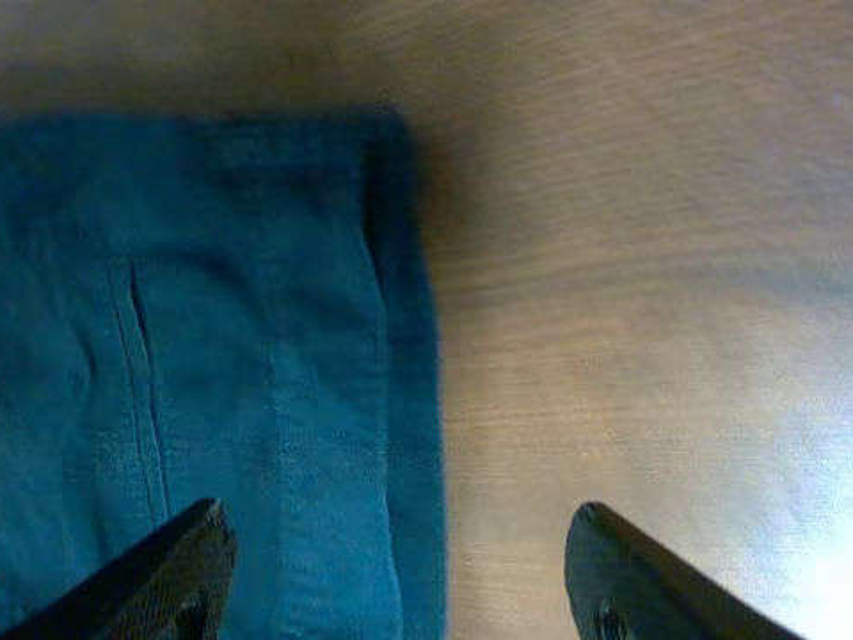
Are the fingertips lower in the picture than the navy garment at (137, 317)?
Yes.
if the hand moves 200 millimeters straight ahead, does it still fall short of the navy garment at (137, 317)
No.
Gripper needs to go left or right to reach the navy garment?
Left, judging by the image.
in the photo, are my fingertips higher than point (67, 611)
Yes.
